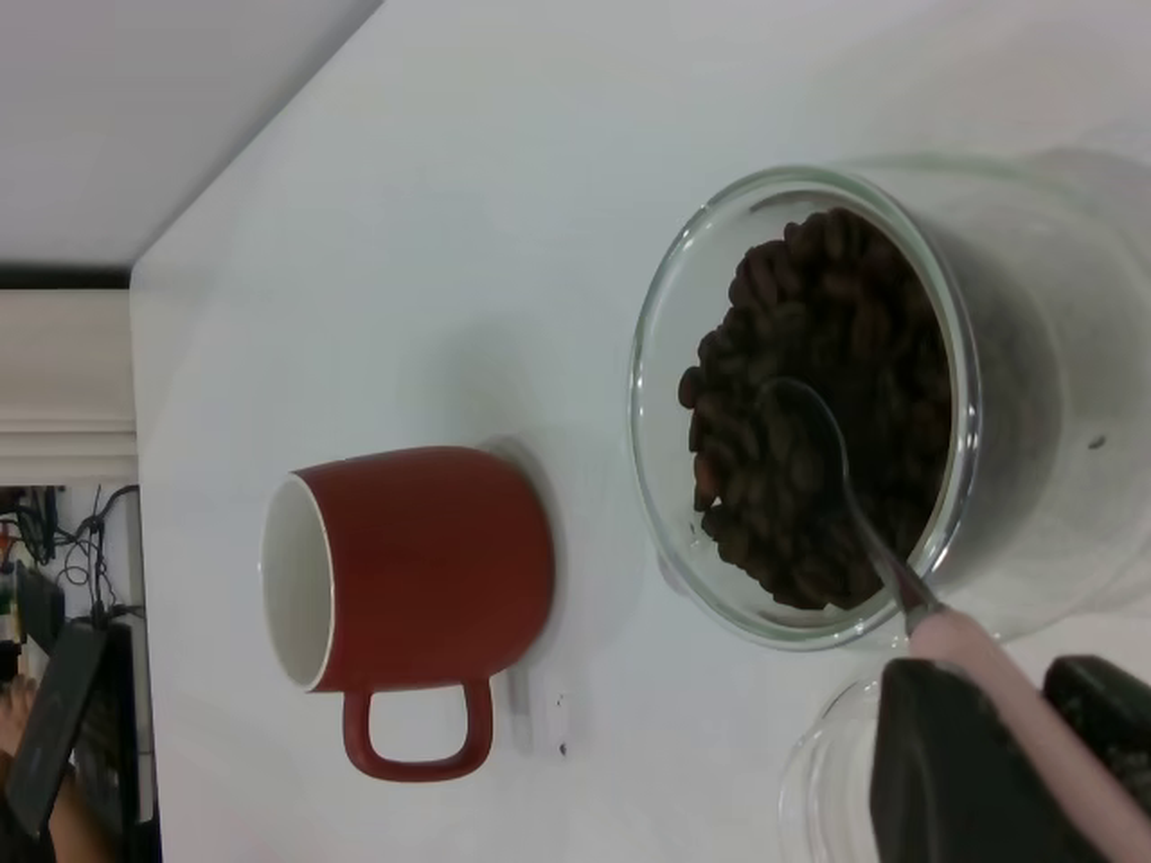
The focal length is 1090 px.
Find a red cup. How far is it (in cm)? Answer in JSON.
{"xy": [405, 561], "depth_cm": 36.6}
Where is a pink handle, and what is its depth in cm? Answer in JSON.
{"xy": [1097, 804], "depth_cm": 11.3}
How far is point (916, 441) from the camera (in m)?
0.196
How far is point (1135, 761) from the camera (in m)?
0.107
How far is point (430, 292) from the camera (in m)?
0.481
